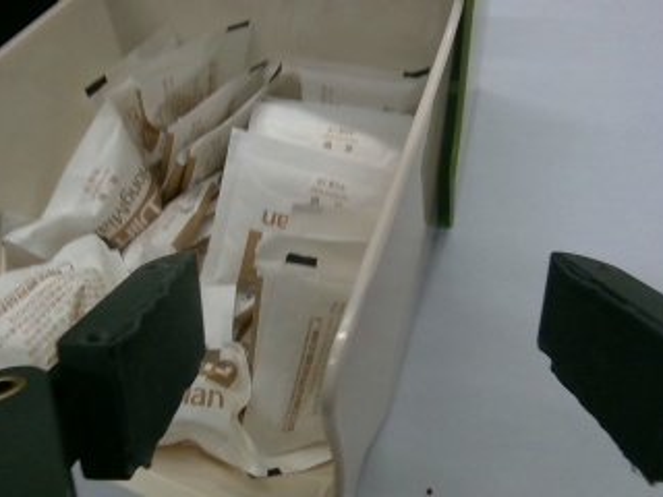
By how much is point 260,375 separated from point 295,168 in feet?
0.208

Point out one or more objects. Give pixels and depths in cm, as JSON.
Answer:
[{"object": "sachets", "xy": [301, 197], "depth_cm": 14.2}]

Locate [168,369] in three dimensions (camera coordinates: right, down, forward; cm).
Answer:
(-2.8, 2.1, 7.9)

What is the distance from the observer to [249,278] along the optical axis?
5.75 inches

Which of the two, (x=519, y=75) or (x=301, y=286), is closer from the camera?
(x=301, y=286)

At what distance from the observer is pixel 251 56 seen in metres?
0.173

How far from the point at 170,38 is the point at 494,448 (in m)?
0.195

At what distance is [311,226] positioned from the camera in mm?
132

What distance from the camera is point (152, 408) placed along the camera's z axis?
0.239 ft

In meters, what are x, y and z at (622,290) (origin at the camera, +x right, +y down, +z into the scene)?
(0.049, 0.007, 0.075)

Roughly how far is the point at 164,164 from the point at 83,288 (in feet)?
0.212

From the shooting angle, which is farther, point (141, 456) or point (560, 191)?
point (560, 191)

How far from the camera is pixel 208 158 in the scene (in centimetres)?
17.0

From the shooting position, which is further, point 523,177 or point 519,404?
point 523,177

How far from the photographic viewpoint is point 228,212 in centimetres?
14.4

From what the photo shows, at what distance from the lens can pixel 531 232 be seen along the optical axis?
20.8cm

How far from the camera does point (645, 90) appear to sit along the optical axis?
0.255 metres

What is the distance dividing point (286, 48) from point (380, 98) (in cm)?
4.0
